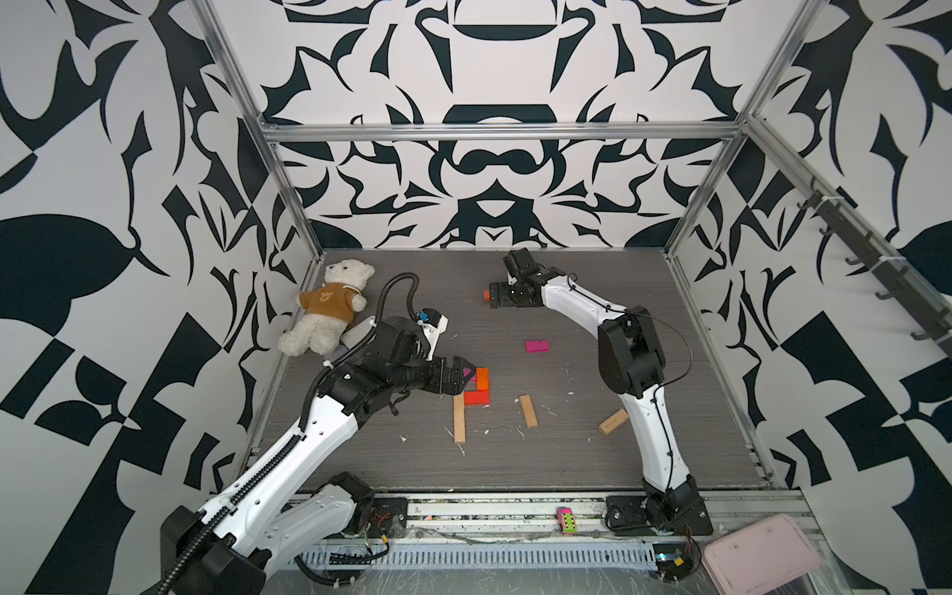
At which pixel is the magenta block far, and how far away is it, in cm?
(531, 345), 100.0 cm
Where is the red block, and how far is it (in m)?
(480, 397), 0.913 m
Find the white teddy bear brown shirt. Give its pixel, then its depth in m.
(329, 308), 0.996 m
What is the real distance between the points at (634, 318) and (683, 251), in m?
0.776
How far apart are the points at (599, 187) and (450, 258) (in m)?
0.518
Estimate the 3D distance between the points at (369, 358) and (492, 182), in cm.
69.3
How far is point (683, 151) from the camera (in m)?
1.016
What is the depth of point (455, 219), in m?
1.184
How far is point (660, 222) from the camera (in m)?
1.204
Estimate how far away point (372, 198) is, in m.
1.129
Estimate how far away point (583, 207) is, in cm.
116.2
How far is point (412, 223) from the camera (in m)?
1.198
